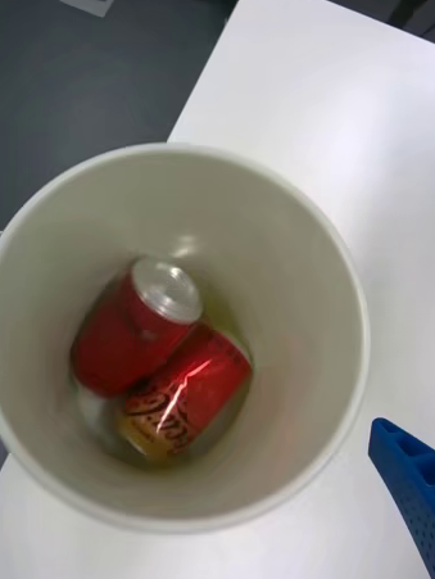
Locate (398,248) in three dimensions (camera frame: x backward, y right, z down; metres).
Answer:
(-0.577, 0.201, -0.046)

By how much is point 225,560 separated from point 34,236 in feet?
1.091

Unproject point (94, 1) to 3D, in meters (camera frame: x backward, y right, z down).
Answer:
(-1.652, -0.411, -0.959)

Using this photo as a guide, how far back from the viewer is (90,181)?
0.971 feet

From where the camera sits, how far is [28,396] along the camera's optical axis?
11.56 inches

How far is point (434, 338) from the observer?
0.546 m

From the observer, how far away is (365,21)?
0.691m

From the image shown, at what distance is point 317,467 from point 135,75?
1545 mm

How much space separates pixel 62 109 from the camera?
1474mm

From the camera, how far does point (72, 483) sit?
9.58 inches

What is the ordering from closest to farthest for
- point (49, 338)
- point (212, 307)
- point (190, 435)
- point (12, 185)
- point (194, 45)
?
1. point (49, 338)
2. point (190, 435)
3. point (212, 307)
4. point (12, 185)
5. point (194, 45)

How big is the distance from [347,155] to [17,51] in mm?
1339

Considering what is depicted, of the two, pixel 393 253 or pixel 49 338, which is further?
pixel 393 253

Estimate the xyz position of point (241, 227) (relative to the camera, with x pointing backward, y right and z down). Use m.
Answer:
(-0.347, 0.016, -0.042)

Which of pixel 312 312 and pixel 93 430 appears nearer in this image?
pixel 312 312

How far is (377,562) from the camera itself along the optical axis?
0.463 metres

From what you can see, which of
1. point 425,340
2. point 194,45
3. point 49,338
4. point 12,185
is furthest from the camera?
point 194,45

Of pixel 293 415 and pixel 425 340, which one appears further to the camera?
pixel 425 340

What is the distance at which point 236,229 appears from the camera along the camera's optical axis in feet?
1.151

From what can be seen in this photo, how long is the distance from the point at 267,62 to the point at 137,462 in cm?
50.2

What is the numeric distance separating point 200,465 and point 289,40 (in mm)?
539

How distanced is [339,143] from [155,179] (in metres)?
0.363

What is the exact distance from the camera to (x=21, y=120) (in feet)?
4.725
